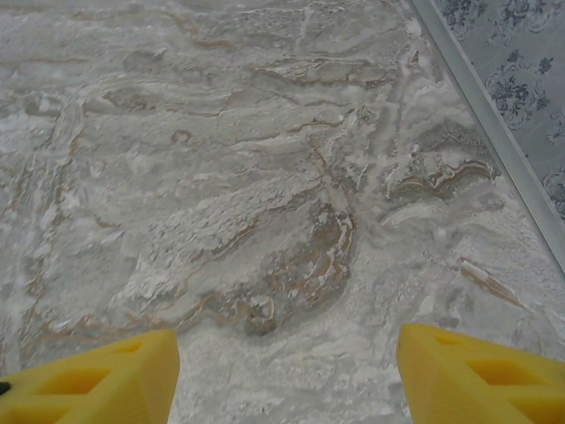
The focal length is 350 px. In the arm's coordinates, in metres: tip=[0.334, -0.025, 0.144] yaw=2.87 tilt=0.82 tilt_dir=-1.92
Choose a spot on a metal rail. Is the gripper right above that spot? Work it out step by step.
Metal rail: pixel (494, 132)
Going straight down, the gripper lands at: (270, 346)
Error right in the picture ≈ 0.189 m
Error up in the picture ≈ 0.164 m
Picture right, in the arm's axes = (cos(yaw), sin(yaw)) = (cos(2.87), sin(2.87)) = (-0.963, 0.268)
Picture up, in the arm's axes = (-sin(yaw), cos(yaw)) = (-0.268, -0.963)
Move = error right × picture right + error up × picture up = 0.189 × (-0.963, 0.268) + 0.164 × (-0.268, -0.963) = (-0.226, -0.107) m
Target = tip + move = (0.334, -0.025) + (-0.226, -0.107) = (0.108, -0.132) m
Length of the move = √((-0.226)² + (-0.107)²) = 0.250 m
Lined up (within 0.02 m)? 0.250 ≥ 0.02, so no
